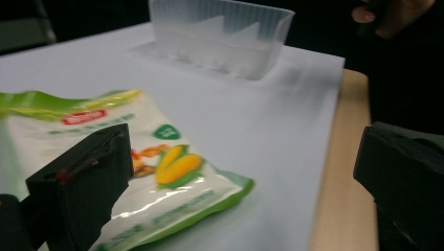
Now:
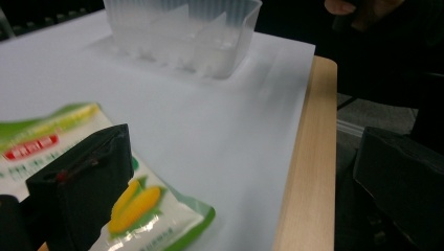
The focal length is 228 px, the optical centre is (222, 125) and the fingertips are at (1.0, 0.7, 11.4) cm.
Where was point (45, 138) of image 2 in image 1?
[96, 111]
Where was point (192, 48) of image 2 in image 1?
[227, 51]
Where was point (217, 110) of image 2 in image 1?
[250, 104]
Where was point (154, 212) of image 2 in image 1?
[197, 174]
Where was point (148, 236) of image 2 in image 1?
[191, 193]
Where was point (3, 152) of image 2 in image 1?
[60, 118]
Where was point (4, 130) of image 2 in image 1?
[60, 103]
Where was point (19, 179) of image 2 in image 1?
[74, 136]
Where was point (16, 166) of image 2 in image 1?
[71, 128]
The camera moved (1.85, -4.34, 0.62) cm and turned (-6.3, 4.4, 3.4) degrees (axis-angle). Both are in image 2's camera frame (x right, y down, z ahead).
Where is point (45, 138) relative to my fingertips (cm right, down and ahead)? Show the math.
Match in image 1: (96, 111)
Lens distortion: small
Without the rotation = (96, 111) rotated by (6.3, -4.4, -3.4) degrees = (69, 93)
Parallax in y = 93 - 138 = -45 px
Pixels from centre = 93 - 125 = -32 px
Depth = (focal length * move down - pixels from centre * move ahead) / parallax = (228 * (-4.34) - (-32) * 0.62) / (-45) = (-989.52 - (-19.84)) / (-45) = -969.68 / (-45) = 21.5 cm
Right of the camera = (x - centre x) * depth / focal length = (45 - 222) * 21.5 / 228 = -16.7 cm
Down from the camera = (y - centre y) * depth / focal length = (138 - 125) * 21.5 / 228 = 1.2 cm
Offset = (right, down, depth) - fingertips = (-16.7, 1.2, 21.5) - (1.0, 0.7, 11.4) = (-17.7, 0.5, 10.1) cm
Would closing now pinch that exact spot? no
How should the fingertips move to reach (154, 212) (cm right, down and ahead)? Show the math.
Match in image 1: (197, 174)
Lens distortion: small
Without the rotation = (197, 174) rotated by (6.3, -4.4, -3.4) degrees = (182, 151)
Parallax in y = 151 - 212 = -61 px
Pixels from centre = 151 - 125 = 26 px
Depth = (focal length * move down - pixels from centre * move ahead) / parallax = (228 * (-4.34) - 26 * 0.62) / (-61) = (-989.52 - 16.12) / (-61) = -1005.64 / (-61) = 16.5 cm
Right of the camera = (x - centre x) * depth / focal length = (154 - 222) * 16.5 / 228 = -4.9 cm
Down from the camera = (y - centre y) * depth / focal length = (212 - 125) * 16.5 / 228 = 6.3 cm
Offset = (right, down, depth) - fingertips = (-4.9, 6.3, 16.5) - (1.0, 0.7, 11.4) = (-5.9, 5.6, 5.1) cm
Would closing now pinch that exact spot? no
